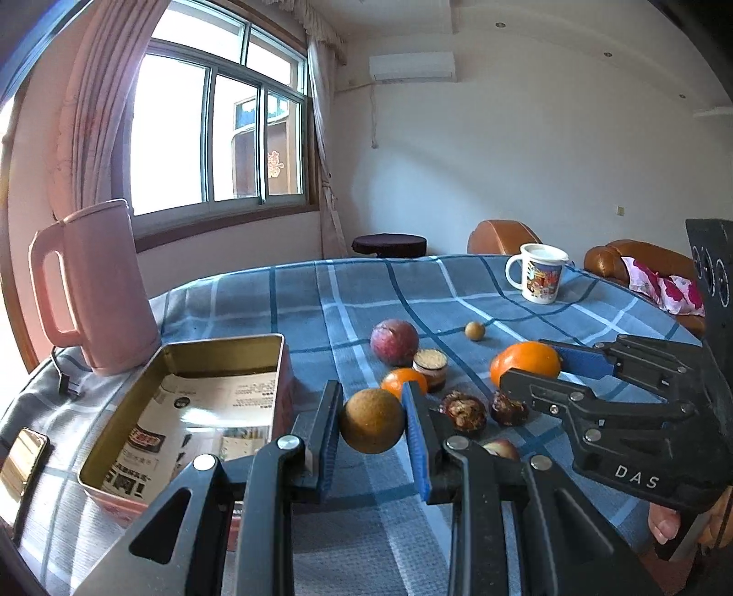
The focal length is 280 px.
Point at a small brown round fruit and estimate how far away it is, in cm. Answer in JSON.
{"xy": [372, 419], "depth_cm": 9.7}
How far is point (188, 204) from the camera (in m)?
1.131
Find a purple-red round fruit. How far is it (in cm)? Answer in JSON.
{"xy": [395, 340], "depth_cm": 28.3}
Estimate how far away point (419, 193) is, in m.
2.420
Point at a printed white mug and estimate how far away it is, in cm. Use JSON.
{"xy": [543, 262], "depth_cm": 42.8}
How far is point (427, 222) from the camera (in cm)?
251.2
